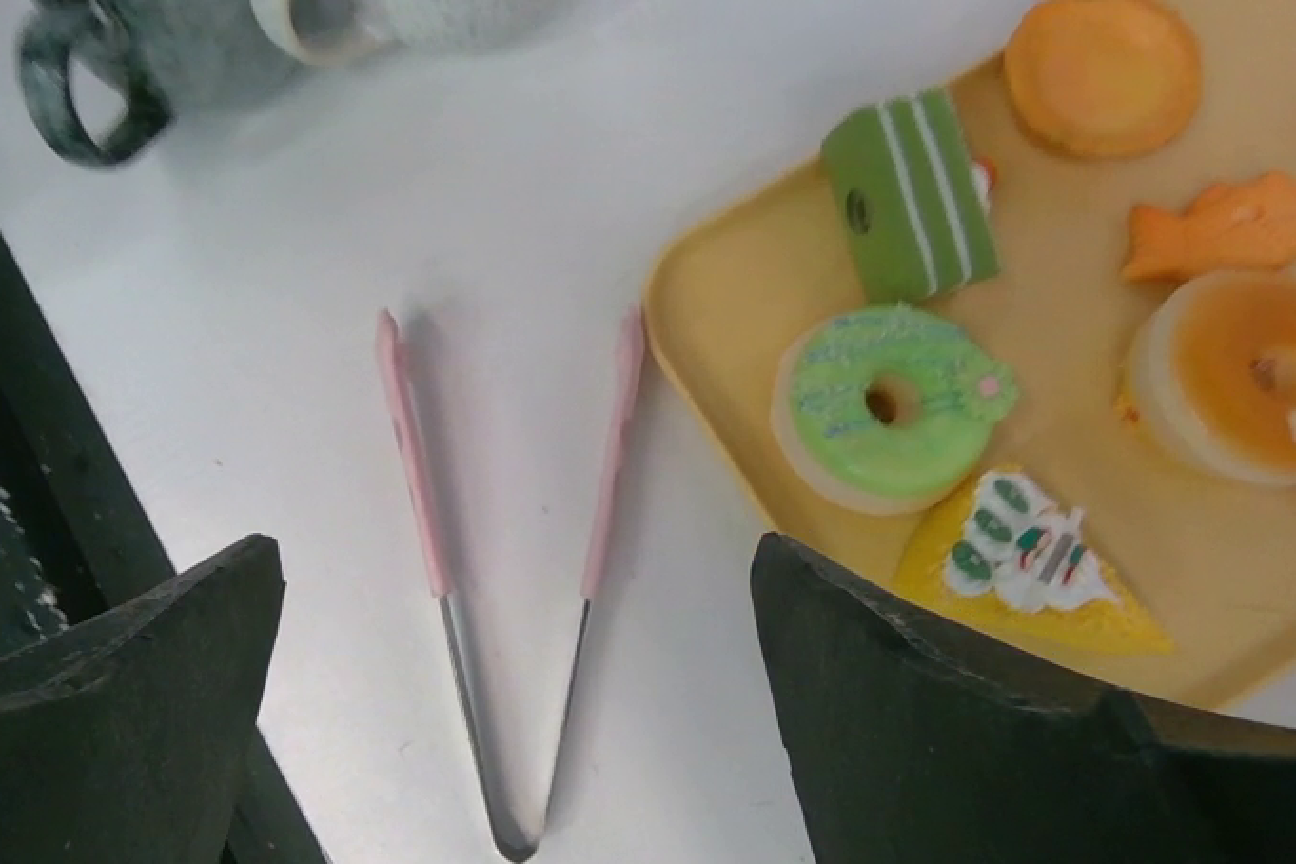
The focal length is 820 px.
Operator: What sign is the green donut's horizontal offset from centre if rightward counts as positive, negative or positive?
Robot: Positive
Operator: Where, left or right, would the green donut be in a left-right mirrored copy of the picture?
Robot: Left
